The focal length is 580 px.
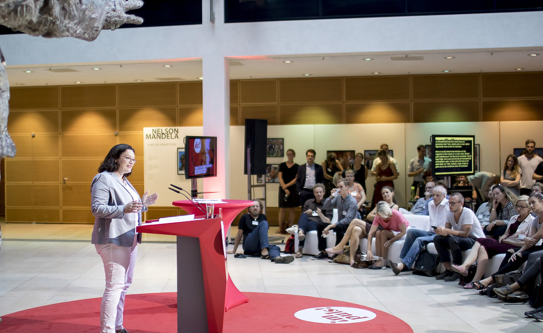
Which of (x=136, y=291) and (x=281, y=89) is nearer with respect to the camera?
(x=136, y=291)

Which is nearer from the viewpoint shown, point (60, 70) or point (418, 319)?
point (418, 319)

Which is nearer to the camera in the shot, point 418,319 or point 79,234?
point 418,319

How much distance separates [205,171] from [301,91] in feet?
18.6

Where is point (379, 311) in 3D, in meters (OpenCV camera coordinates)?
(1.06, 1.43, 5.83)

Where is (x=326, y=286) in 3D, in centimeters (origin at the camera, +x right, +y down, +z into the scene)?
(65, 145, 710)

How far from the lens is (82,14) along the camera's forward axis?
256 cm

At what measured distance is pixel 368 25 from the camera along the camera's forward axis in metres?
9.89

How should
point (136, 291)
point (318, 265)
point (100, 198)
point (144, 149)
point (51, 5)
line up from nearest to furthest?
point (51, 5) → point (100, 198) → point (136, 291) → point (318, 265) → point (144, 149)

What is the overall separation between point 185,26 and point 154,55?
733 millimetres

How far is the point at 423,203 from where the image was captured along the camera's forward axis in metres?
9.84

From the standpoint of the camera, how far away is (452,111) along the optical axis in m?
13.4

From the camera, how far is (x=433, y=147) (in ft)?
31.6

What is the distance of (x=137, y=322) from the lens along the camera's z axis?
538 centimetres

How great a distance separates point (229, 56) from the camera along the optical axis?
1008 cm

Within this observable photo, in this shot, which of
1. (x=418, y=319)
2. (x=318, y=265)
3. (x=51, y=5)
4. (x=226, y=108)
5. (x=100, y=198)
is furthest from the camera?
(x=226, y=108)

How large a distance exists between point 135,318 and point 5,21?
391 centimetres

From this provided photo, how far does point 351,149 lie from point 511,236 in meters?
6.51

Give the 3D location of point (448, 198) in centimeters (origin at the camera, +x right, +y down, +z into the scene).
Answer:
(218, 39, 737)

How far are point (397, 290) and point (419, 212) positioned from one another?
3.19m

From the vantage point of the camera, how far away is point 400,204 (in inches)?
520

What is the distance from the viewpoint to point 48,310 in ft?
19.0

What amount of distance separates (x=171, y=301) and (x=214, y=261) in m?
2.11
